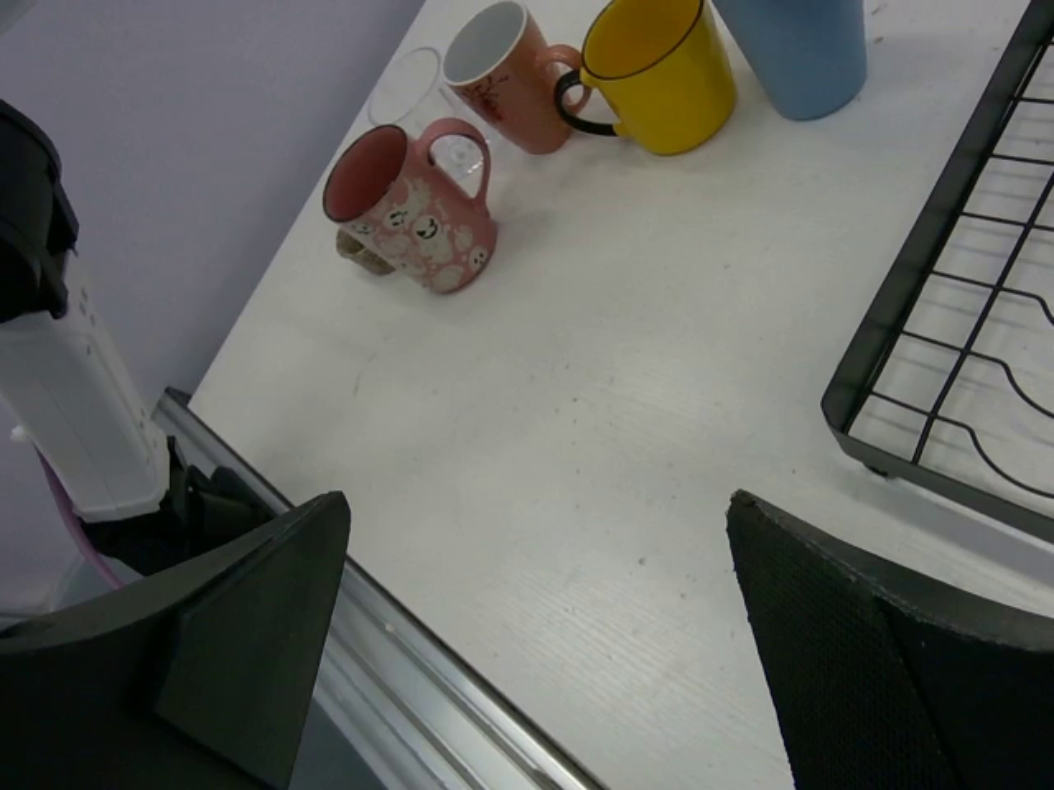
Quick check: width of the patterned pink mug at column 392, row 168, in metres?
I'd estimate 0.132 m.

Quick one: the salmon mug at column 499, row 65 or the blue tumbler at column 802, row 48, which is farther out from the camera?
The salmon mug is more distant.

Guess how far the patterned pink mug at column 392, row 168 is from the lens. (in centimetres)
Estimated at 50.3 cm.

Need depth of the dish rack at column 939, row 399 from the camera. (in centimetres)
I'd say 31.2 cm.

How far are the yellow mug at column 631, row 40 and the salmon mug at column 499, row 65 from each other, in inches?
My estimate is 3.8 in.

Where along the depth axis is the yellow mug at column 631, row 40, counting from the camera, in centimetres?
Somewhere near 46.6 cm.

